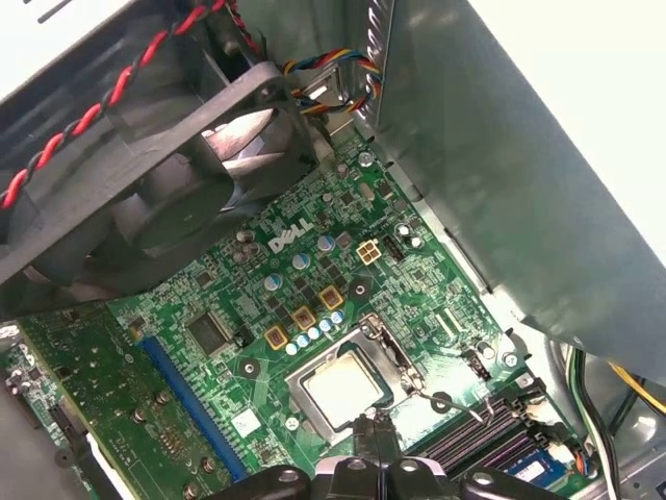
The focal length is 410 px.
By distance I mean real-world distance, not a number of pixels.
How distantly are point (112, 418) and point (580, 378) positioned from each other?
22.1cm

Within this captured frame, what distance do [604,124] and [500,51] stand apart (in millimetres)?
25

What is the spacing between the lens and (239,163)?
15.9 centimetres

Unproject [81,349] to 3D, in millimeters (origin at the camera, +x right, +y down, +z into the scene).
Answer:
(-109, 41, 177)

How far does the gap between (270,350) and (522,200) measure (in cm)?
15.5

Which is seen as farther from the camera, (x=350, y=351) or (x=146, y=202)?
(x=350, y=351)

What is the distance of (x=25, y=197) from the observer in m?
0.084

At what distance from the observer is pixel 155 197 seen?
0.111m

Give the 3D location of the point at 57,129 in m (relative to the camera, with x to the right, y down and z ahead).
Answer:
(-0.056, -0.025, 0.082)

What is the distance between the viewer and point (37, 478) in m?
0.219

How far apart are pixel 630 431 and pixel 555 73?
231 millimetres

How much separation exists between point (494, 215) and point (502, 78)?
0.066 meters

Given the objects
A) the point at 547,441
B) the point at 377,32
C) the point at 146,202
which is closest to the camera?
the point at 146,202

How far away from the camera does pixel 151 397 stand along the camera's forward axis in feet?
0.645

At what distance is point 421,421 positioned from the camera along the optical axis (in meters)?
0.221

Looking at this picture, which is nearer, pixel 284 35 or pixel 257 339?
pixel 284 35

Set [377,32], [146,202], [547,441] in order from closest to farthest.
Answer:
1. [146,202]
2. [377,32]
3. [547,441]

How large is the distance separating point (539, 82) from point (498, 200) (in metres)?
0.057

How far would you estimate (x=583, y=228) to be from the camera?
97mm

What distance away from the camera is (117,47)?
3.19 inches

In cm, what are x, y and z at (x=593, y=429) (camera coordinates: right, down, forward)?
(13.6, 9.1, 21.2)

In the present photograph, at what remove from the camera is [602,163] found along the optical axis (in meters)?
0.080

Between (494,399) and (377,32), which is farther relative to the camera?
(494,399)
